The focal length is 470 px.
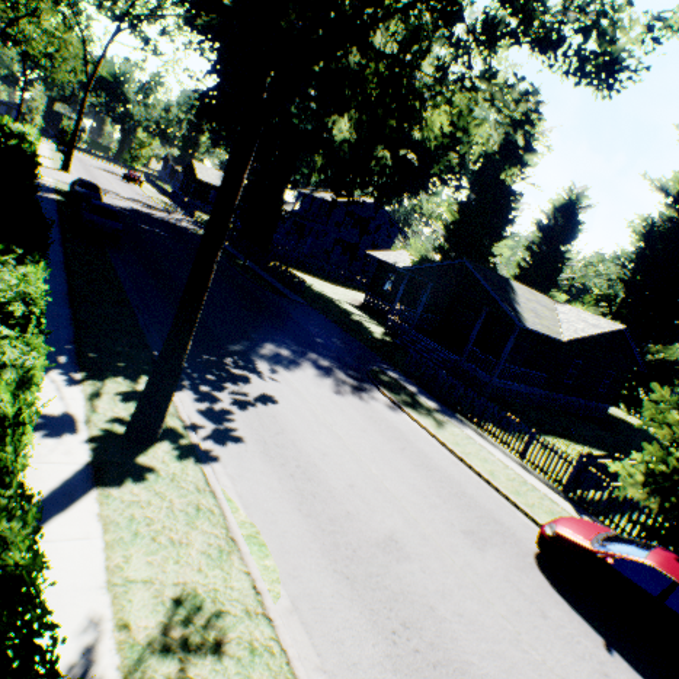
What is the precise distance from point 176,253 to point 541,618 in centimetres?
2792

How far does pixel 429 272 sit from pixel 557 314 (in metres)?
9.22

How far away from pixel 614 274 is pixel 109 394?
3917cm

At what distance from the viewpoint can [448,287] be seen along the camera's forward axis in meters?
29.3

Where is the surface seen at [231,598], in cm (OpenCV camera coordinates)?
(-148, 359, 679)

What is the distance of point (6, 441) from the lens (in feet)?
18.1

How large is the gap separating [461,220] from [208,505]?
3393cm

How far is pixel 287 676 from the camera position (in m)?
6.00

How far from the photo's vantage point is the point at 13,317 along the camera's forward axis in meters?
7.94

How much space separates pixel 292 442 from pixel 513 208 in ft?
109

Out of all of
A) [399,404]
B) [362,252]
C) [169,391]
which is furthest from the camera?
[362,252]

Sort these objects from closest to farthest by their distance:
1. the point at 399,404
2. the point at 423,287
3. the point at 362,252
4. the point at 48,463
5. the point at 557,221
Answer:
the point at 48,463 < the point at 399,404 < the point at 423,287 < the point at 557,221 < the point at 362,252

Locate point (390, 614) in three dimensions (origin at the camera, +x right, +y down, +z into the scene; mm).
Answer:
(848, 4429, 7753)

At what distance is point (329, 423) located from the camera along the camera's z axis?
46.0ft

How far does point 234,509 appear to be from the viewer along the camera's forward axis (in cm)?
879

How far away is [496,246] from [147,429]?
118ft

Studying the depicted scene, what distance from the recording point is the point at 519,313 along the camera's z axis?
1001 inches

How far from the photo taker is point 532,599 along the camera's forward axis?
9.54 metres

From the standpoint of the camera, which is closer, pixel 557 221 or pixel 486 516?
pixel 486 516

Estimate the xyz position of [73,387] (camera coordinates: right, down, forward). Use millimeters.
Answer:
(-5697, 998, 10434)

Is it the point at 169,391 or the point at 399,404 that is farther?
the point at 399,404

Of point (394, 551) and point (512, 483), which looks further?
point (512, 483)

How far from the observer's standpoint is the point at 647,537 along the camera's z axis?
13.0 m
